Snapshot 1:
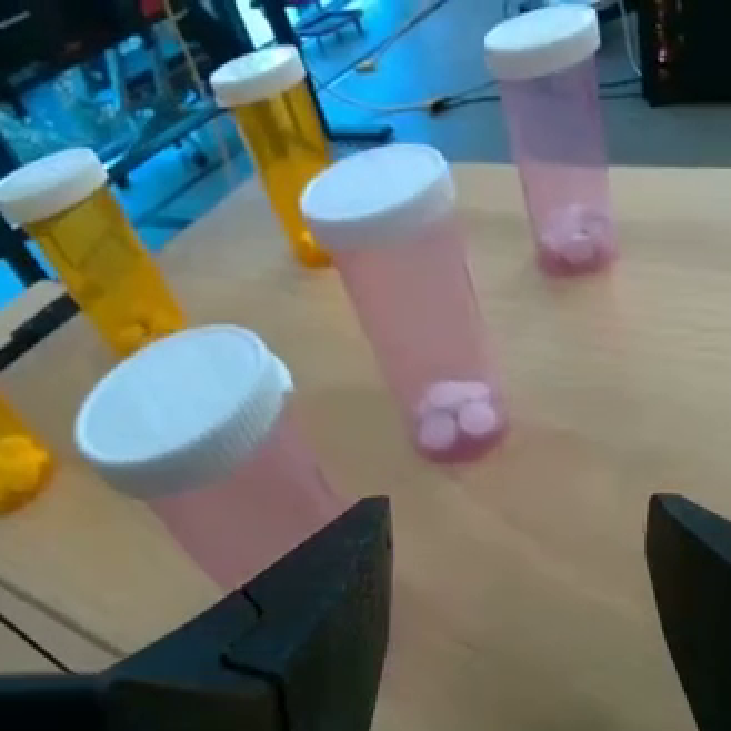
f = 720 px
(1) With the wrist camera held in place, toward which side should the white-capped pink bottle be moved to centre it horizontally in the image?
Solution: Left
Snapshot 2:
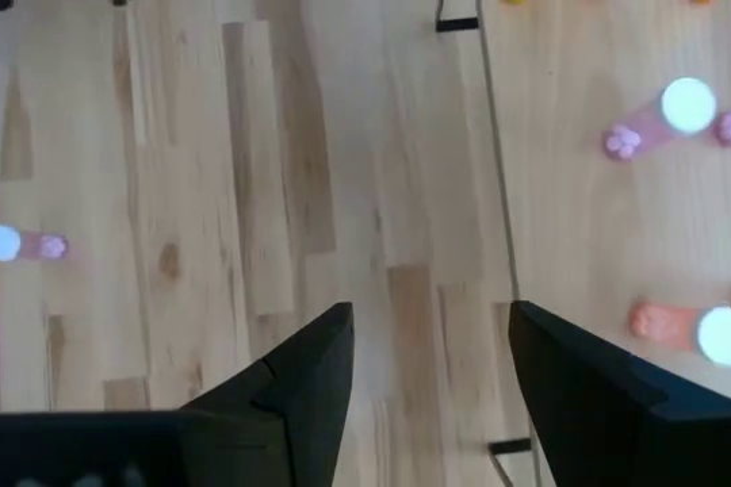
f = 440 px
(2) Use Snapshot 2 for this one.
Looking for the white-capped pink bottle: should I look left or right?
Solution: Left
